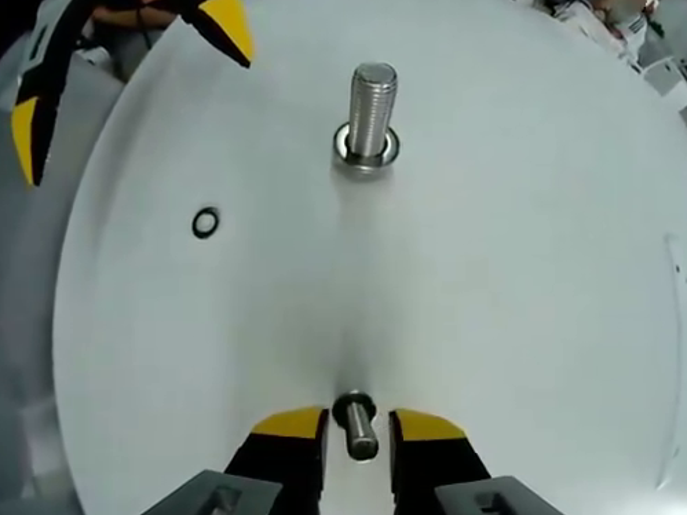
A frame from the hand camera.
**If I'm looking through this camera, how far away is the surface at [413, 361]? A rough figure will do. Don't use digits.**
one hundred thirty-four millimetres

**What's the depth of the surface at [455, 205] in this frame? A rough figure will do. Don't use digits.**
one hundred fifty-eight millimetres

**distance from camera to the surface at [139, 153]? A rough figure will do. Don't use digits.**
one hundred sixty-nine millimetres

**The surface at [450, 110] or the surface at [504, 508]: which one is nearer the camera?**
the surface at [504, 508]

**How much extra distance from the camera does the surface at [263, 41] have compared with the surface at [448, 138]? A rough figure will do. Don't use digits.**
thirty-two millimetres

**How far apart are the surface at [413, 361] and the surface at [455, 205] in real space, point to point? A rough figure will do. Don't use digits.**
eighty-nine millimetres

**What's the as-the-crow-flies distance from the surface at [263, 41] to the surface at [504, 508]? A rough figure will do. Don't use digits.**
three hundred eighteen millimetres

